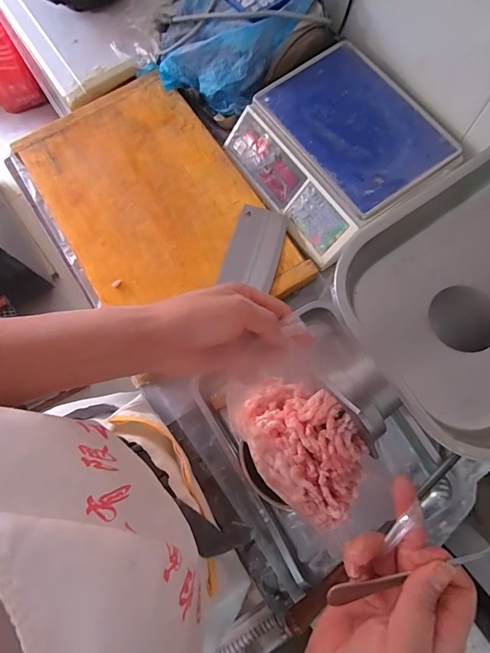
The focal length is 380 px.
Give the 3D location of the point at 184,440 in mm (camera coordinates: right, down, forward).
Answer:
(-104, 197, 654)

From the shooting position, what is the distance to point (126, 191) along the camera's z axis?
760 millimetres

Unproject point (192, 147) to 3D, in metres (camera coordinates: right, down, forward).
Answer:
(-0.109, -0.371, 0.788)

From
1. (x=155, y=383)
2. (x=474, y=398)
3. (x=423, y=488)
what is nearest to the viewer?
(x=474, y=398)

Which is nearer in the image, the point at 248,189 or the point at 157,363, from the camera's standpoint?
the point at 157,363

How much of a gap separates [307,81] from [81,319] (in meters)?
0.666

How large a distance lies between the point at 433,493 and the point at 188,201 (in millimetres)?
669

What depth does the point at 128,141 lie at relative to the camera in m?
0.800

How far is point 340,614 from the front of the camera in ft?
0.983

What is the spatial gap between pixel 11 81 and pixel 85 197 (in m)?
1.603

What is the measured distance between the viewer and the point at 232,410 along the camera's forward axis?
0.482 meters

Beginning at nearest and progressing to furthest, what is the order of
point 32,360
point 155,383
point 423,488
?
1. point 32,360
2. point 423,488
3. point 155,383

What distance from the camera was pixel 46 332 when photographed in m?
0.322

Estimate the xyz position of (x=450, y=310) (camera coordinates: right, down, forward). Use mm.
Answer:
(172, -13, 318)

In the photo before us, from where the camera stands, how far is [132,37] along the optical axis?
909 millimetres

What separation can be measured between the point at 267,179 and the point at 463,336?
21.69 inches

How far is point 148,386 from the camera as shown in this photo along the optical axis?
0.685 meters

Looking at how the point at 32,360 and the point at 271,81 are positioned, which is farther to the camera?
the point at 271,81

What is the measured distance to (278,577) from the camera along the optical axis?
23.78 inches

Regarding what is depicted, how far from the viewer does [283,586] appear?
23.61 inches

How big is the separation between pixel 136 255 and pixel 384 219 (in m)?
0.521

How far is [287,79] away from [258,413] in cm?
64.4

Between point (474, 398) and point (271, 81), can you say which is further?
point (271, 81)
